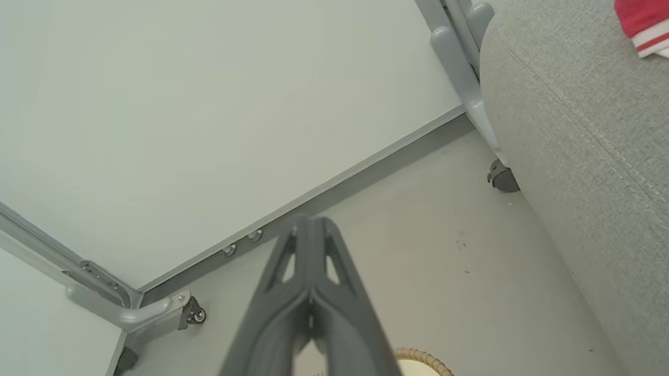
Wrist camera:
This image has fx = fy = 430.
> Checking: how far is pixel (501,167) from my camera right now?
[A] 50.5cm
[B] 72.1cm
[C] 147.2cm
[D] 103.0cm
B
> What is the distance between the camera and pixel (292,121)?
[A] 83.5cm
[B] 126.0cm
A
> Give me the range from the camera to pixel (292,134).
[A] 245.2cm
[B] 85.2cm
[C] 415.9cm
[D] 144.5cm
B
